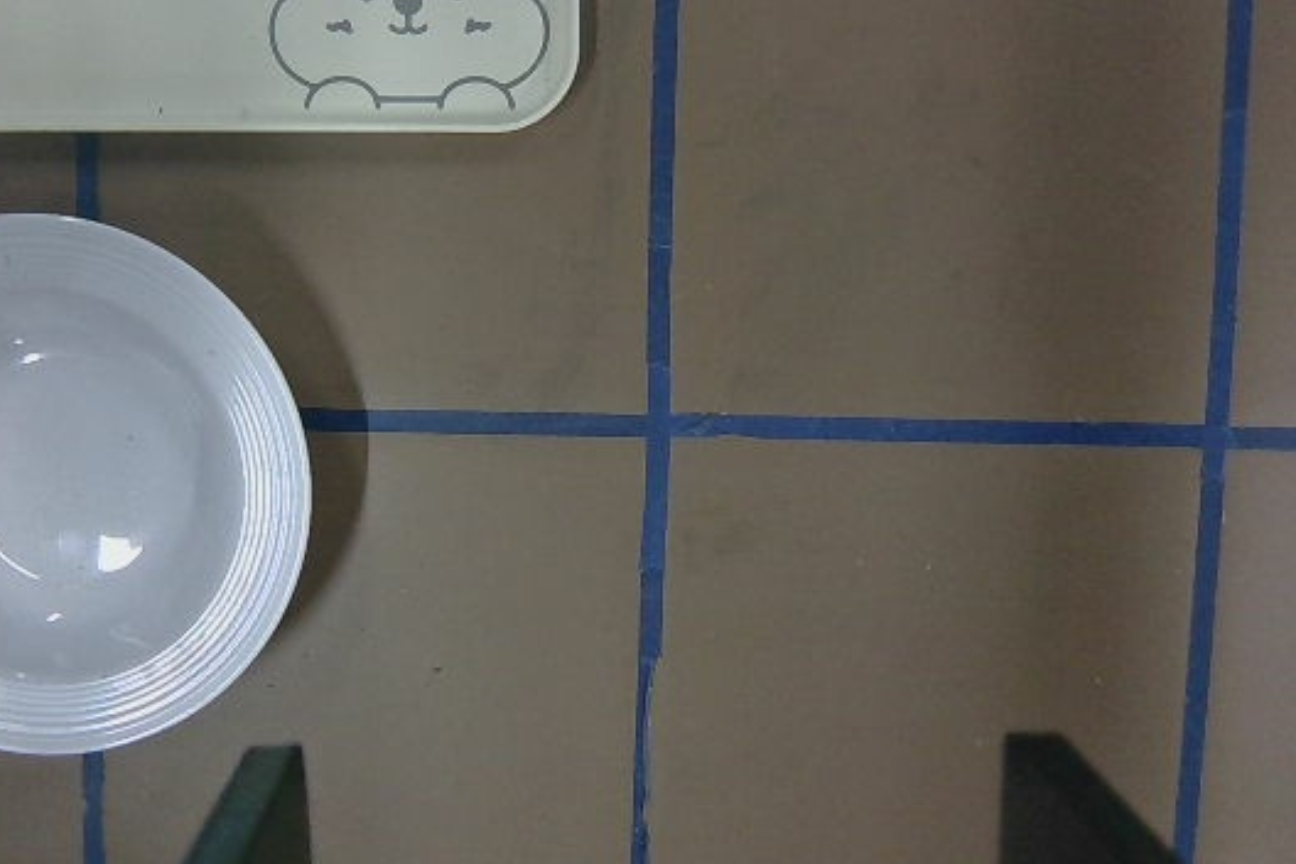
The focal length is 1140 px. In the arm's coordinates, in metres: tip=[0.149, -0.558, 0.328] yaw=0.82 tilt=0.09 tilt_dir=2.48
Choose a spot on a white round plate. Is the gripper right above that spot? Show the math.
White round plate: at (47, 538)
Going straight down, the gripper lands at: (604, 478)
Error right in the image ≈ -0.242 m
Error up in the image ≈ -0.021 m
Image right, in the arm's axes = (cos(yaw), sin(yaw)) = (cos(0.82), sin(0.82)) = (0.682, 0.731)
Image up, in the arm's axes = (-sin(yaw), cos(yaw)) = (-0.731, 0.682)
Move = error right * image right + error up * image up = -0.242 * (0.682, 0.731) + (-0.021) * (-0.731, 0.682) = (-0.150, -0.191) m
Target = tip + move = (0.149, -0.558) + (-0.150, -0.191) = (-0.001, -0.749) m
Length of the move = sqrt((-0.150)^2 + (-0.191)^2) = 0.243 m
Lined up (within 0.02 m)? 0.243 >= 0.02, so no
